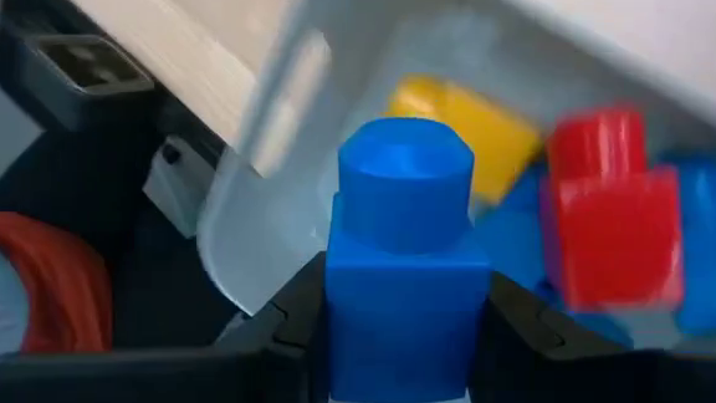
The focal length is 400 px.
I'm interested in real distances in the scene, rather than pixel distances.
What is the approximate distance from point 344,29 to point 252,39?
0.054 metres

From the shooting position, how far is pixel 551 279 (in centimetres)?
14.9

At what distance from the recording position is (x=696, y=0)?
0.454ft

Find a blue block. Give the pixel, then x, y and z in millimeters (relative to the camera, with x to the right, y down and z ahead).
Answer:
(402, 253), at (8, 10, 76)

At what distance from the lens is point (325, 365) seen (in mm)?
78

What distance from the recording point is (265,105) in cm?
21.7

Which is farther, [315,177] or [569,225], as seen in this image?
[315,177]

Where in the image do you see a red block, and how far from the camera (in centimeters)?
[605,209], 12.5 centimeters

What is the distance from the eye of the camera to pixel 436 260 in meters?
0.075

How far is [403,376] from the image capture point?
0.084 metres

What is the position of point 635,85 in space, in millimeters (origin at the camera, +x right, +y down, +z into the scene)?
(107, -45, 152)

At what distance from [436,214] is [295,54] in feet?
0.519

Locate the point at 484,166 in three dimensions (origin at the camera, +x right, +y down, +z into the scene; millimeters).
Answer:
(47, -13, 147)

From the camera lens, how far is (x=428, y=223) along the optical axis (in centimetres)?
7.4

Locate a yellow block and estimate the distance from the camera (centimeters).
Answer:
[468, 120], 14.6 centimeters

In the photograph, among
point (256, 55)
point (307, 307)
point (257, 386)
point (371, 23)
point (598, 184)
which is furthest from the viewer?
point (256, 55)

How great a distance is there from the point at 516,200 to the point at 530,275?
29 mm

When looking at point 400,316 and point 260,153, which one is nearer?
point 400,316

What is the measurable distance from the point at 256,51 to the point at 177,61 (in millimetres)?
57

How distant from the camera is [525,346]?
0.209ft
